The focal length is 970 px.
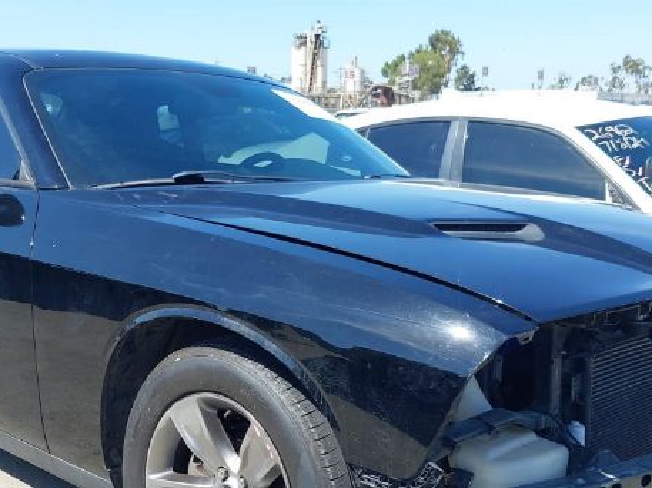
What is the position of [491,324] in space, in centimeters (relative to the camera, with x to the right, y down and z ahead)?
(36, 18, 211)

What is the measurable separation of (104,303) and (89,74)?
116 centimetres

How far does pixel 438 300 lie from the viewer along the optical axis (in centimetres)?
219

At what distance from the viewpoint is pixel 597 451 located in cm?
246

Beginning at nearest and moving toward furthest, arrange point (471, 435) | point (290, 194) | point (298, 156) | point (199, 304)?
point (471, 435)
point (199, 304)
point (290, 194)
point (298, 156)

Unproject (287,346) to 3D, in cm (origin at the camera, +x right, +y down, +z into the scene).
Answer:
(-9, 25, 233)

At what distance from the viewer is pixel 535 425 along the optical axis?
7.60 ft

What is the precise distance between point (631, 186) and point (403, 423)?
145 inches

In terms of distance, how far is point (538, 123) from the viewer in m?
5.82

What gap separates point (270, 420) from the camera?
7.75 feet

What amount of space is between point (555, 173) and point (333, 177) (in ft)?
8.03

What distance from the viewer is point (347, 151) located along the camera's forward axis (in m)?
4.00

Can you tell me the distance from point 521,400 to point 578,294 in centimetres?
32

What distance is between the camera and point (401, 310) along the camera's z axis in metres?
2.20

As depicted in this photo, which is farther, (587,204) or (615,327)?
(587,204)

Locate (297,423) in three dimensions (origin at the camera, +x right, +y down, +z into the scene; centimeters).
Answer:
(-7, 43, 231)

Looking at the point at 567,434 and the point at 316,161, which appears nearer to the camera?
the point at 567,434

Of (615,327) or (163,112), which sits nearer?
(615,327)

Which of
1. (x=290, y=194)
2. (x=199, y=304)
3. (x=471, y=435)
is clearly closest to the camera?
(x=471, y=435)

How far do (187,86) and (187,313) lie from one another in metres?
1.49

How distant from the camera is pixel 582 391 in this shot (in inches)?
96.6

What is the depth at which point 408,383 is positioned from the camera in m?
2.11

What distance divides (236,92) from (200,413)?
5.74 ft
